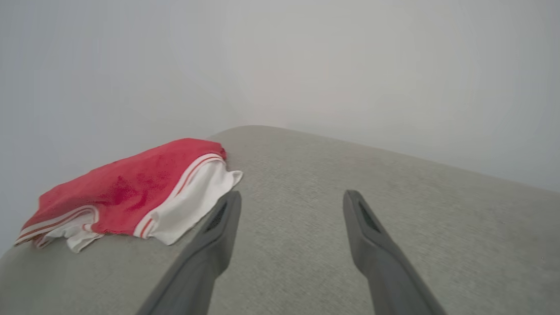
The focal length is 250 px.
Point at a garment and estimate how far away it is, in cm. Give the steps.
Position in the image: (143, 197)
Edges: (34, 241), (231, 171)
Span in the image = √((231 - 34)² + (241 - 171)²) = 209 px
Physical span ≈ 28.4 cm
Depth = focal length × physical span / span in the image = 250 × 28.4 / 209 = 34.0 cm
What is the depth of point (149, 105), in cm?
83.2
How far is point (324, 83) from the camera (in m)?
0.533
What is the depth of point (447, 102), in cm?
39.2
